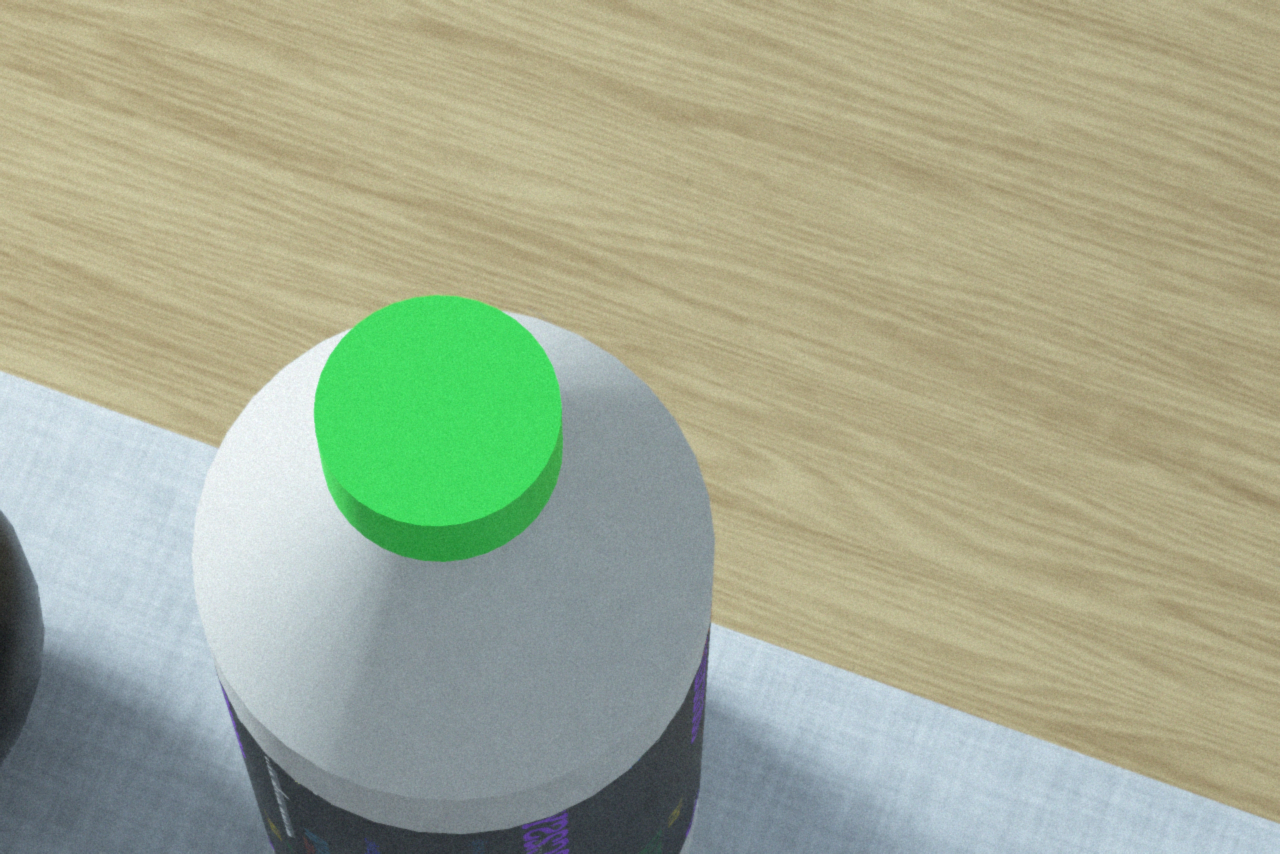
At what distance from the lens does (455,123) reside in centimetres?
158.5

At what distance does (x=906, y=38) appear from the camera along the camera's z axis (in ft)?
5.248

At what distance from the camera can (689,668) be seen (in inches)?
20.78

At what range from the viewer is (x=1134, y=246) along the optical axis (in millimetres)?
1567

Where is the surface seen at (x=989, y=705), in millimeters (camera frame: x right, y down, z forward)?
(132, 105, 1499)

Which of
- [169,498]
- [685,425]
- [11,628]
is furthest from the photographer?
[685,425]

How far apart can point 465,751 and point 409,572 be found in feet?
0.096

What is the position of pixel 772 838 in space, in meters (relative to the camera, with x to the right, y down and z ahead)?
(0.021, 0.065, 0.632)

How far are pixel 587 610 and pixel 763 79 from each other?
110.1 centimetres

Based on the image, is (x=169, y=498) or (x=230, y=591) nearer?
(x=230, y=591)

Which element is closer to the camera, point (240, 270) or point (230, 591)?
point (230, 591)

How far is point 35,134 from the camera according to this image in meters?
1.582

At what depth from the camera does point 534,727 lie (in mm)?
510

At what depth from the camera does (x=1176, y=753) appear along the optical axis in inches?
58.75

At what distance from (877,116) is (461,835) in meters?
1.078

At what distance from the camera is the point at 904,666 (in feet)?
4.935

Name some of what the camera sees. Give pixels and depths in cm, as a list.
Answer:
- bottle (461, 593): 49.5 cm

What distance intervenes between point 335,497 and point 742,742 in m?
0.166
